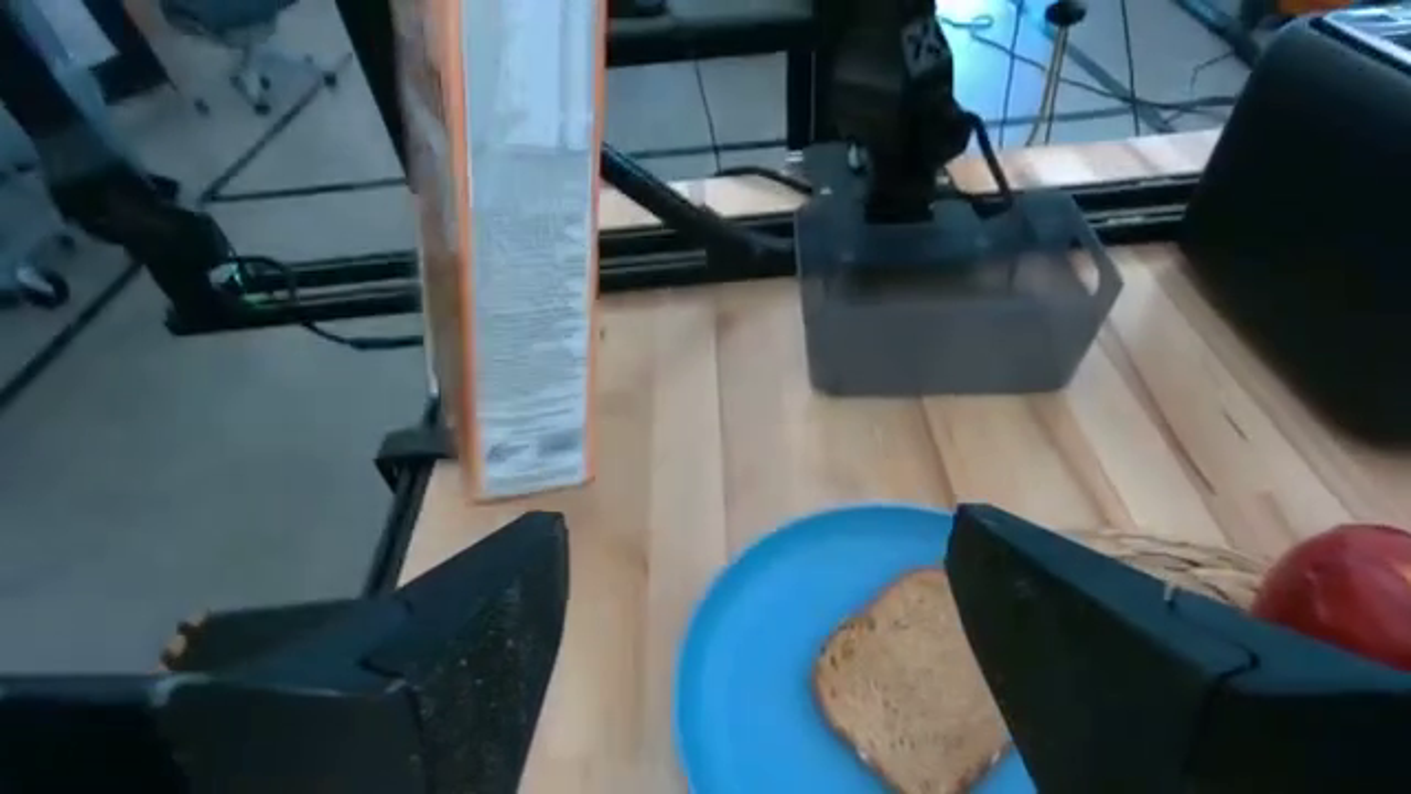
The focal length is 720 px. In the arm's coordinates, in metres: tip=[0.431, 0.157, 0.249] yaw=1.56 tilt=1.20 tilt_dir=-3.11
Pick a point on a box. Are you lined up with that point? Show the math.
Box: pixel (519, 243)
Spot straight below the gripper: below the picture
Error right in the picture ≈ -0.108 m
Error up in the picture ≈ 0.237 m
Picture right, in the arm's axes = (cos(yaw), sin(yaw)) = (cos(1.56), sin(1.56)) = (0.011, 1.000)
Picture up, in the arm's axes = (-sin(yaw), cos(yaw)) = (-1.000, 0.011)
Move = error right × picture right + error up × picture up = -0.108 × (0.011, 1.000) + 0.237 × (-1.000, 0.011) = (-0.238, -0.105) m
New position = tip + move = (0.431, 0.157) + (-0.238, -0.105) = (0.193, 0.052) m
Length of the move = √((-0.238)² + (-0.105)²) = 0.260 m
Lined up (within 0.02 m)? 0.260 ≥ 0.02, so no
